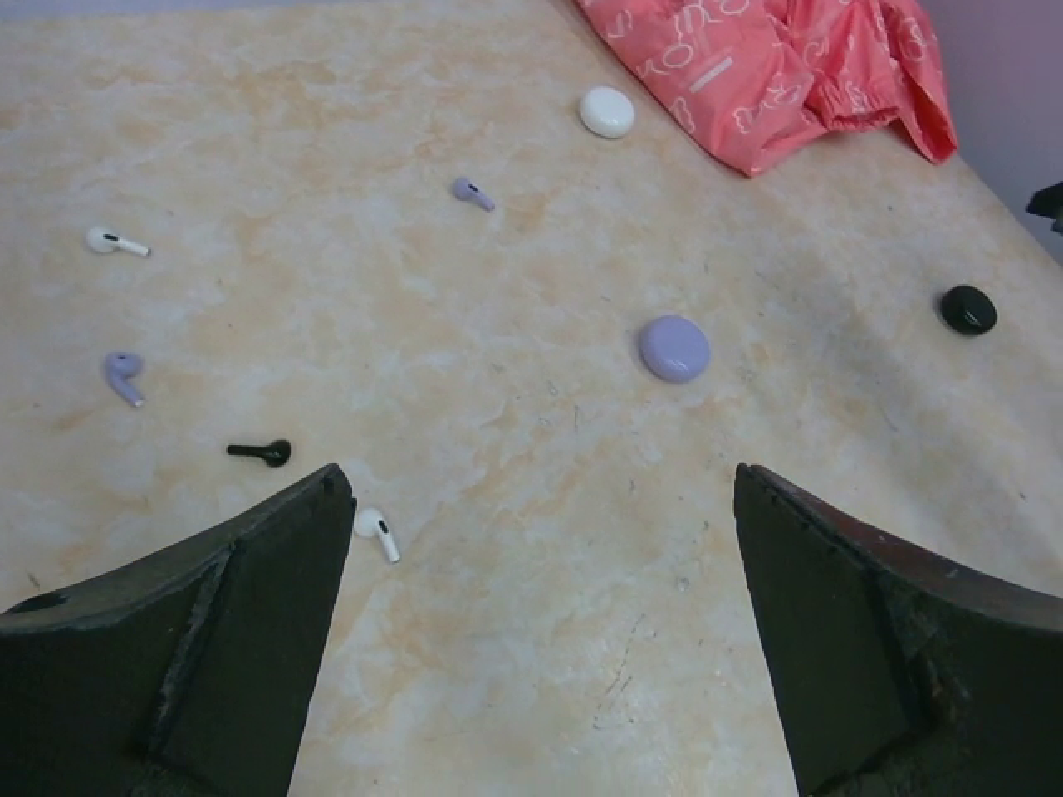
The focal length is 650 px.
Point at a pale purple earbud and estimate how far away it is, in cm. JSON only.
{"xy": [123, 366], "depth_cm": 34.8}
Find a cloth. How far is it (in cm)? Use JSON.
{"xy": [758, 78], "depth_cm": 55.6}
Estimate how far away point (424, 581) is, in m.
0.348
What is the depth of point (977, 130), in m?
0.728
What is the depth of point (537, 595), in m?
0.362
